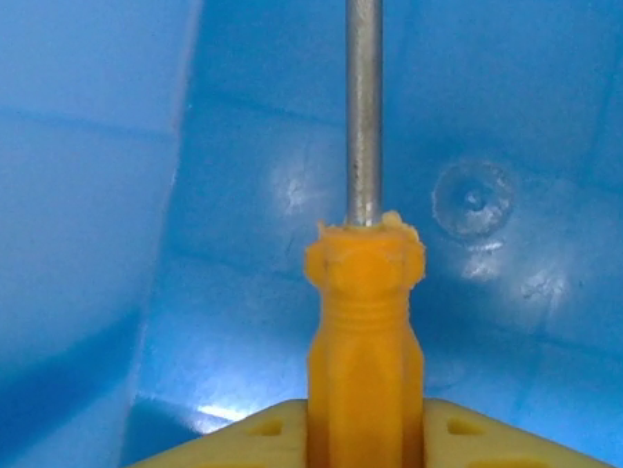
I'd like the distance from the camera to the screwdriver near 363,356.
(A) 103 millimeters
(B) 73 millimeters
B
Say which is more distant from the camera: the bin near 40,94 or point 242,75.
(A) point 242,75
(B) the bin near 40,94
A
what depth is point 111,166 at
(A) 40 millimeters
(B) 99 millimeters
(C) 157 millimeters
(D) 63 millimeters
B
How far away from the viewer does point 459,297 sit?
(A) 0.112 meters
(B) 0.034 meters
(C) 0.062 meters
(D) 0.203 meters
A
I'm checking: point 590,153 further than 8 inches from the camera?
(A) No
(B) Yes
A
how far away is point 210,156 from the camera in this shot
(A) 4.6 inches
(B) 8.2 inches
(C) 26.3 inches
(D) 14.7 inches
A
